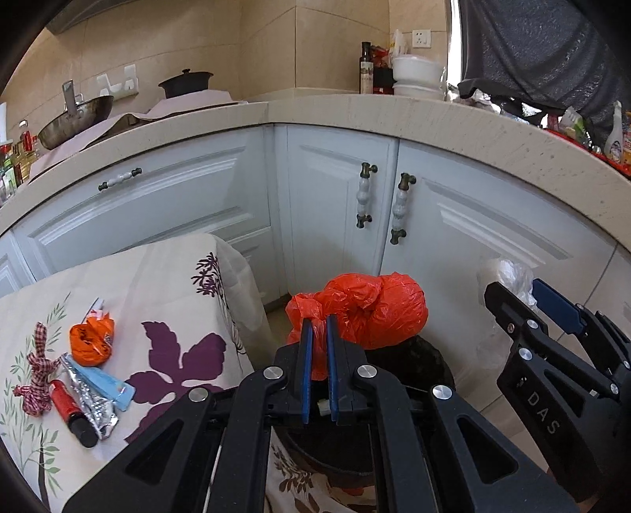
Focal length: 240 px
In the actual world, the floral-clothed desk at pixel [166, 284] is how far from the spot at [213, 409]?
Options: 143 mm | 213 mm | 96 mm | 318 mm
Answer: 213 mm
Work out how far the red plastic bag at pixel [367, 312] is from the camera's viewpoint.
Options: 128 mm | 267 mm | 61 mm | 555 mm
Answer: 128 mm
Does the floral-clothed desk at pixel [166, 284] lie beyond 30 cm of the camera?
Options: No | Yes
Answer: No
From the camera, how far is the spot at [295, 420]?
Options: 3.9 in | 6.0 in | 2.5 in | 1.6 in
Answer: 2.5 in
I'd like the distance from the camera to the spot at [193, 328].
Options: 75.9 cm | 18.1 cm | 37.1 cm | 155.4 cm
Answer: 18.1 cm
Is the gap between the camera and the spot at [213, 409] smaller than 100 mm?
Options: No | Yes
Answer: Yes
